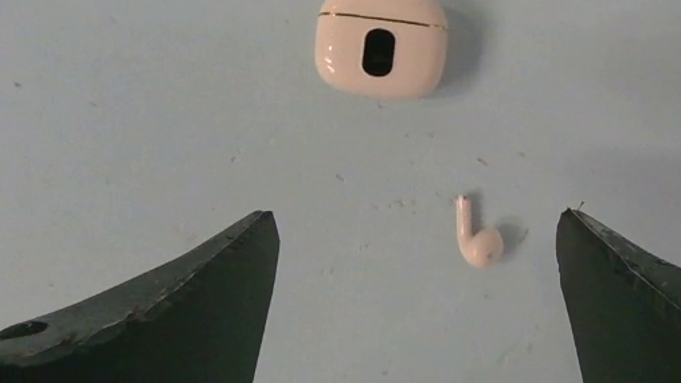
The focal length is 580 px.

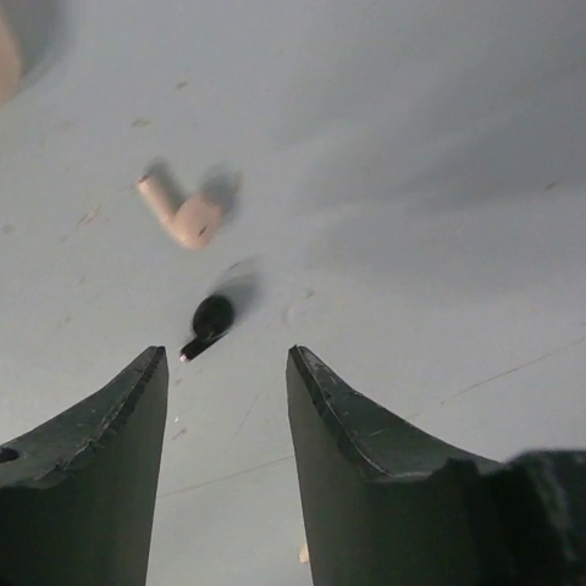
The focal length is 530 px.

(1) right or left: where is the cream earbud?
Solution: left
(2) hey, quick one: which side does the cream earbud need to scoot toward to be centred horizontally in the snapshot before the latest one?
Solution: left
